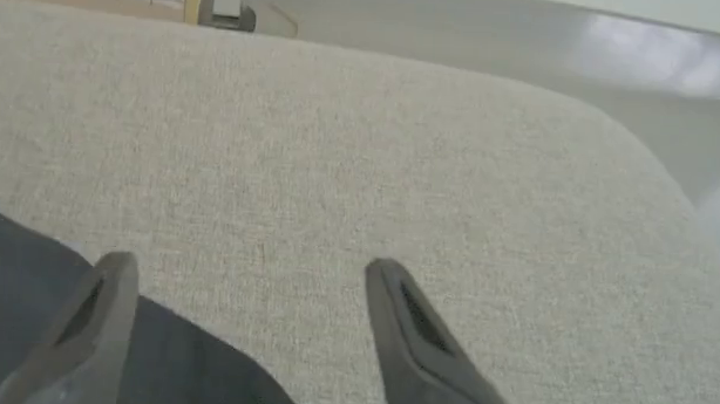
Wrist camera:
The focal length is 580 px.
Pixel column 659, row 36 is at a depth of 1225 mm.
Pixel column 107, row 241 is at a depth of 199 mm.
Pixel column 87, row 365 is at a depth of 72 mm.
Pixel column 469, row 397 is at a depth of 81 mm.
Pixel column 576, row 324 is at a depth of 250 mm.
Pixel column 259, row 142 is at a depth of 262 mm.
